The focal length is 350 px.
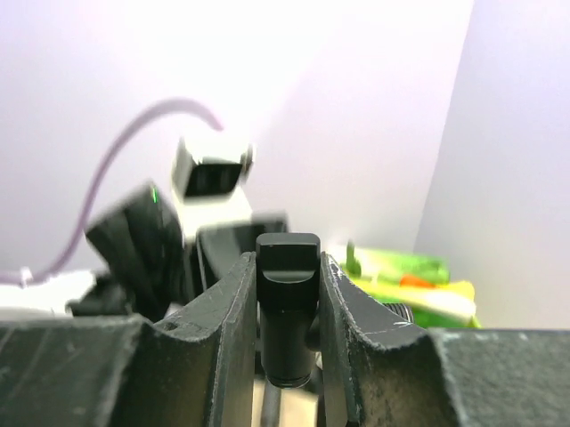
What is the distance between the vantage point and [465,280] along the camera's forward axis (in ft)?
2.896

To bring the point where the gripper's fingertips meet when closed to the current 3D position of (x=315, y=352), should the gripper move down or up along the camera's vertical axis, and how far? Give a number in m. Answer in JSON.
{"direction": "down", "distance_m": 0.039}

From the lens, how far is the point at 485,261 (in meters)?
0.826

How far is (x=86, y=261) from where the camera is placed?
63.5 centimetres

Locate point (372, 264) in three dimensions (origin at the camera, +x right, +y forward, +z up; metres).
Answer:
(0.188, 0.817, -0.107)

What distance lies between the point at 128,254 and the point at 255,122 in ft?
1.456

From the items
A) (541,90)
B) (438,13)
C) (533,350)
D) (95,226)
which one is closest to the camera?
(533,350)

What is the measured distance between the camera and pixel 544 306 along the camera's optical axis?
720 millimetres

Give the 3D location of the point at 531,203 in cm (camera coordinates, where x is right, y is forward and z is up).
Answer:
(49.7, 72.0, 3.3)

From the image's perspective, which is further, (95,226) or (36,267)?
(36,267)

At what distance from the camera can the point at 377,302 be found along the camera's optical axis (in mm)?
92

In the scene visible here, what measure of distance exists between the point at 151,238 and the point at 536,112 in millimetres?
763

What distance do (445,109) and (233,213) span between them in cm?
78.6

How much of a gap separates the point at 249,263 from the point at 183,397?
0.074 metres

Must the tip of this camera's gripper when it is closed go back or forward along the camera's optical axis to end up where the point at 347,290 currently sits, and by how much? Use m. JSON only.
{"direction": "back", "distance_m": 0.049}

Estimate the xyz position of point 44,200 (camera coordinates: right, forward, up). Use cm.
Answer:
(-40.5, 56.8, 3.0)

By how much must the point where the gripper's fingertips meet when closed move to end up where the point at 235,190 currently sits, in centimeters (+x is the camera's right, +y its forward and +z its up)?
(-4.2, 12.0, 3.9)

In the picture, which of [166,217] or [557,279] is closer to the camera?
[166,217]

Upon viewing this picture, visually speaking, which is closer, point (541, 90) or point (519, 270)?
point (541, 90)

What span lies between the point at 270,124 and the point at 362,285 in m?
0.373

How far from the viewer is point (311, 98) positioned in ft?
2.299

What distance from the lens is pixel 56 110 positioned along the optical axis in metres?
0.526

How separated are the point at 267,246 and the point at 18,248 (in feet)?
2.087

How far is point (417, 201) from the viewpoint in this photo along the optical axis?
953 millimetres

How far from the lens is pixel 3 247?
56.7 centimetres

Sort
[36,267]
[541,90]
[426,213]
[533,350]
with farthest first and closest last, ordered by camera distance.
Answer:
[426,213]
[541,90]
[36,267]
[533,350]

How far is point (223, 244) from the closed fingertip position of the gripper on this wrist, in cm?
9.1
